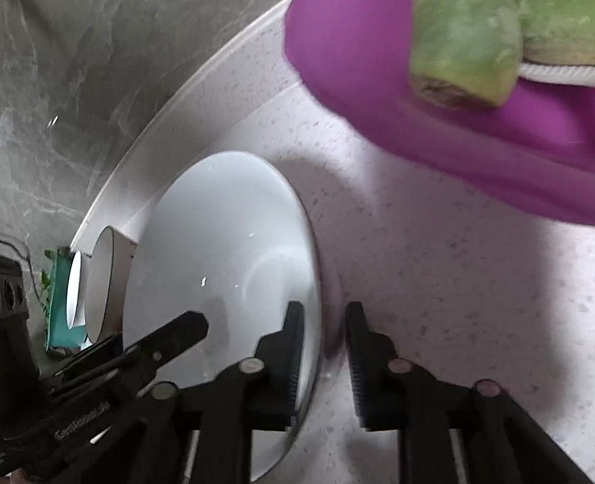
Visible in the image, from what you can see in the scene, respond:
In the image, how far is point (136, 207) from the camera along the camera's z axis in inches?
14.90

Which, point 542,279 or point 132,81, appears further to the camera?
point 132,81

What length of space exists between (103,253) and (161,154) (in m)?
0.13

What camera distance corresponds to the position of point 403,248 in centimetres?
12.8

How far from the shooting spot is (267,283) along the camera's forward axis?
0.17 metres

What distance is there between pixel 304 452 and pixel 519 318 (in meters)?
0.13

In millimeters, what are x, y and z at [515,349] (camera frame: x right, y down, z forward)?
(84, 43, 84)

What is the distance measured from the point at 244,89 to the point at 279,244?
0.501 ft

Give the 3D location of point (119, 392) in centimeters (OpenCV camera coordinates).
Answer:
(-10.0, 8.3, 12.2)

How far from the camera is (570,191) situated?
0.08 m

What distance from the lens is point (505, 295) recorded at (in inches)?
3.65

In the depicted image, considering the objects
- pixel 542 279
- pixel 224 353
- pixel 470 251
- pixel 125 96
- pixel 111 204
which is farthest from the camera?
pixel 111 204

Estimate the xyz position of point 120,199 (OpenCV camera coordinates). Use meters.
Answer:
(-0.256, -0.058, 0.360)

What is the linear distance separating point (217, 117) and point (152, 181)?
0.14 meters

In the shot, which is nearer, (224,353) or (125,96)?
(224,353)

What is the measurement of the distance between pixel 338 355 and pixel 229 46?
23.4 cm

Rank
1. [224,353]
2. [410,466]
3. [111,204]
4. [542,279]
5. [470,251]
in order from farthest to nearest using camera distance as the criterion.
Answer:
[111,204], [224,353], [470,251], [542,279], [410,466]

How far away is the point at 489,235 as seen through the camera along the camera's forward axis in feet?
0.34

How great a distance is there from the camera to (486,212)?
10.7 cm

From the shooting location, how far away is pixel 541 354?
0.249ft

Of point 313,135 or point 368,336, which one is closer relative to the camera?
point 368,336

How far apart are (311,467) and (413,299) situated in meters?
0.11

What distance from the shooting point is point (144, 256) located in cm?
18.6
